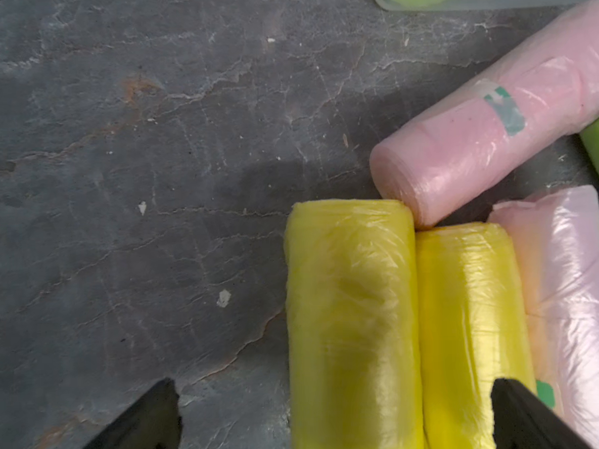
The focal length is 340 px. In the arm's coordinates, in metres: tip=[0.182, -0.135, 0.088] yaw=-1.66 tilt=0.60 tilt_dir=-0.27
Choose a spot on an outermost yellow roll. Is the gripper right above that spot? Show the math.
Outermost yellow roll: pixel (351, 336)
Going straight down, the gripper lands at: (320, 362)
Error right in the image ≈ 0.011 m
Error up in the image ≈ 0.009 m
Image right, in the arm's axes = (cos(yaw), sin(yaw)) = (cos(-1.66), sin(-1.66)) = (-0.089, -0.996)
Image up, in the arm's axes = (-sin(yaw), cos(yaw)) = (0.996, -0.089)
Move = error right · image right + error up · image up = 0.011 · (-0.089, -0.996) + 0.009 · (0.996, -0.089) = (0.008, -0.012) m
Target = tip + move = (0.182, -0.135) + (0.008, -0.012) = (0.190, -0.147) m
Distance to move = √(0.008² + (-0.012)²) = 0.014 m
Lined up (within 0.02 m)? 0.014 < 0.02, so yes
